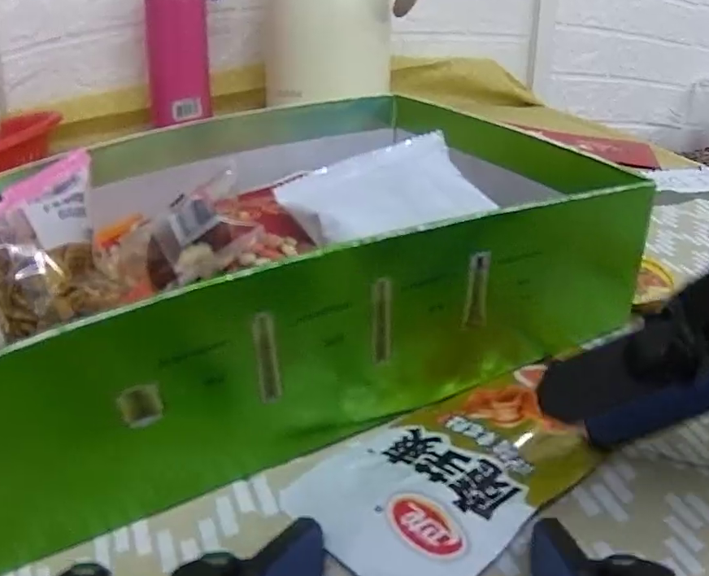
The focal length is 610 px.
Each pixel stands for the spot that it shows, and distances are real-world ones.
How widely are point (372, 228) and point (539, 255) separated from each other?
63 millimetres

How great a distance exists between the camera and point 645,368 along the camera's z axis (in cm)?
13.5

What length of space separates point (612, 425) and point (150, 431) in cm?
13.8

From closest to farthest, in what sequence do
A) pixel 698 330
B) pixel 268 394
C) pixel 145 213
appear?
1. pixel 698 330
2. pixel 268 394
3. pixel 145 213

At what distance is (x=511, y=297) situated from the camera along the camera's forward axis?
8.08 inches

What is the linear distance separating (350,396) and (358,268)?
1.75 inches

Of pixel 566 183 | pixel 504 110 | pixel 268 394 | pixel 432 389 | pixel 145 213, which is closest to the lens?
pixel 268 394

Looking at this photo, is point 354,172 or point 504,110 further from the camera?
point 504,110

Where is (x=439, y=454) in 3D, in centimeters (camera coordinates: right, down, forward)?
(2.6, 5.1, 18.1)

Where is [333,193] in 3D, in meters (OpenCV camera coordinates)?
(-0.009, -0.039, 0.247)

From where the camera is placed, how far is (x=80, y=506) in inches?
6.10

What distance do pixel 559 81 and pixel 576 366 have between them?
30.42 inches

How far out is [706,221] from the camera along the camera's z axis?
1.241ft

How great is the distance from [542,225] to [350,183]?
3.36 inches

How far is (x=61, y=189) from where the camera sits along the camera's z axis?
0.737 feet

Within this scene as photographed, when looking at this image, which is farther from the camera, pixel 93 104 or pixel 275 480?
pixel 93 104

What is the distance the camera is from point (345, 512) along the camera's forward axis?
16.8 cm

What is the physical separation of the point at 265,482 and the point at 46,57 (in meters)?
0.583

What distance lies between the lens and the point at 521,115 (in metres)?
0.677

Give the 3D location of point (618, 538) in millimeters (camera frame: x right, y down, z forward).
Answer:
(76, 72, 152)

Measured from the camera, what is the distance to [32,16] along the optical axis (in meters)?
0.533

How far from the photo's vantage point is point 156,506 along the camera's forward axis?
0.168m

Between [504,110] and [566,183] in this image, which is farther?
[504,110]
